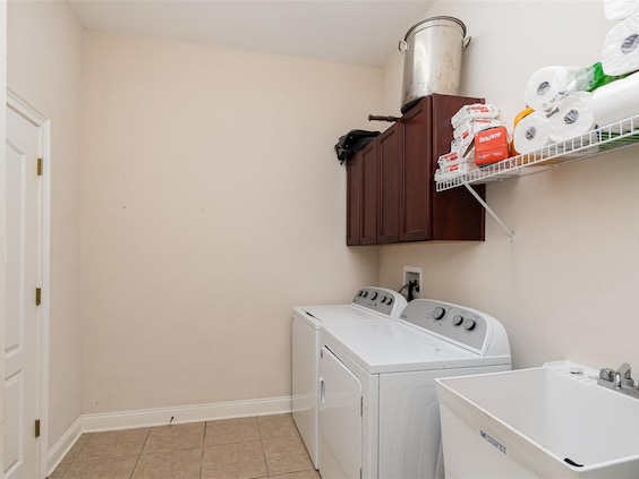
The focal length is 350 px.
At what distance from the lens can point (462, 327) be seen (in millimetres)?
1645

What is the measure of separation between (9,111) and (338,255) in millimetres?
2269

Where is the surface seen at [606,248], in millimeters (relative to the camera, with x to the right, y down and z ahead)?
(1009, 32, 1235)

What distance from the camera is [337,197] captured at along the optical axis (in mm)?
3021

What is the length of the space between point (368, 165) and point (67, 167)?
205 centimetres

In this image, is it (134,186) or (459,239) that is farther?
(134,186)

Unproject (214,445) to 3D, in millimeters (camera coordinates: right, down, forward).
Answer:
(-709, 1392, 2344)

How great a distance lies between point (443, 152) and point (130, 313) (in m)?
2.41

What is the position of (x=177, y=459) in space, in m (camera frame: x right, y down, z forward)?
(-0.90, 1.39, 2.19)

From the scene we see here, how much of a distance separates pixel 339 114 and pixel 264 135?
69 cm

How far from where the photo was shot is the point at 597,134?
1.02 m

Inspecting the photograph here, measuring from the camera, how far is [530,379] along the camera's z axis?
4.16ft

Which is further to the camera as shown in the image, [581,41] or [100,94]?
[100,94]

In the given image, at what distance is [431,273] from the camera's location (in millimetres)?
2316

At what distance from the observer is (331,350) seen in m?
1.88

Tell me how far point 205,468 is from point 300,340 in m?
0.95

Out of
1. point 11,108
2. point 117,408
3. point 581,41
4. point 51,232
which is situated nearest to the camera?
point 581,41

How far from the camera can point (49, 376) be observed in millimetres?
2042

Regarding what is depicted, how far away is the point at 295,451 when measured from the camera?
2.29 metres

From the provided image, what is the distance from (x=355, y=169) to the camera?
2829 millimetres

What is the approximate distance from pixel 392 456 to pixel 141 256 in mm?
2176

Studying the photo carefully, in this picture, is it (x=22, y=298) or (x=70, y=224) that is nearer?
(x=22, y=298)

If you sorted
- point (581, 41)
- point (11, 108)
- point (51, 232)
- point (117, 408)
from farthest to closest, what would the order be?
point (117, 408)
point (51, 232)
point (11, 108)
point (581, 41)
